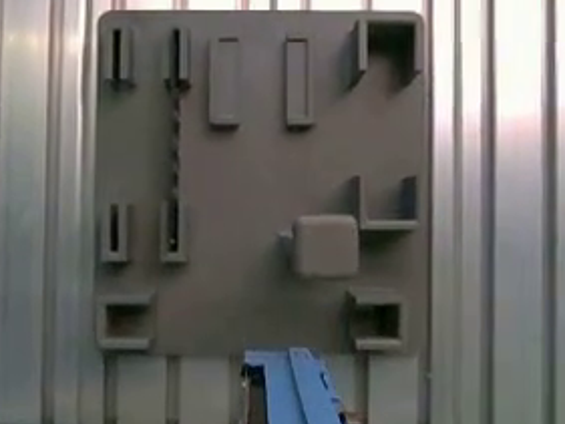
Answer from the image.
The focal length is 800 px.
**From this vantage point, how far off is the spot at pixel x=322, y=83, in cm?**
approx. 50.0 centimeters

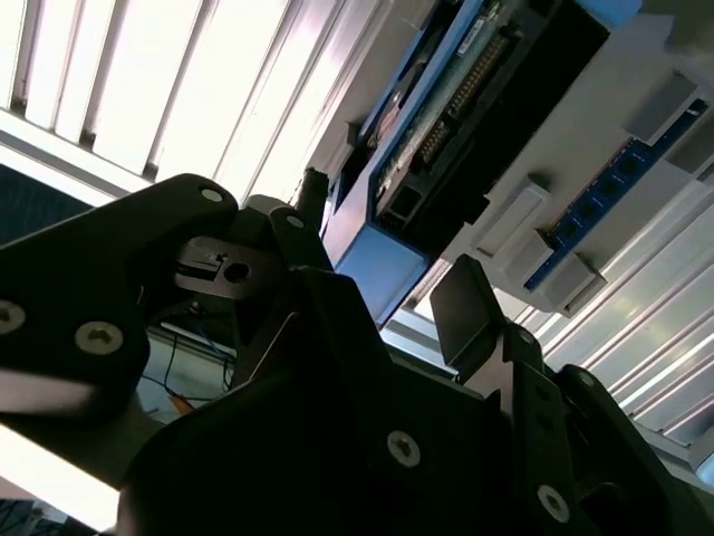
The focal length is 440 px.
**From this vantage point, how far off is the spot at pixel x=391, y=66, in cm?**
approx. 23.5 centimeters

